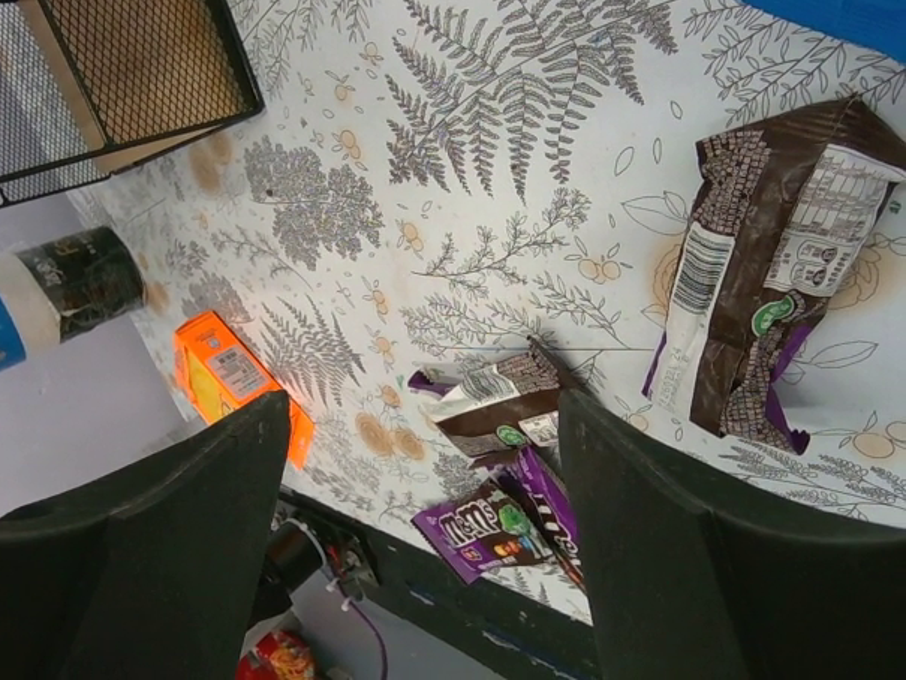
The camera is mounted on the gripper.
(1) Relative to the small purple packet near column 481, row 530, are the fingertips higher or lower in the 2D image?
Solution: Higher
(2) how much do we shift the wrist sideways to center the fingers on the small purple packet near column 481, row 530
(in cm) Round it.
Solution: 4 centimetres right
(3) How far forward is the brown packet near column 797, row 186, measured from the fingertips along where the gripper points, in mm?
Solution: Roughly 55 millimetres
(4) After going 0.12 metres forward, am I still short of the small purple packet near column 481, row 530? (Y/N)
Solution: N
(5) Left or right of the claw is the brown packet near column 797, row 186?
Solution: Right
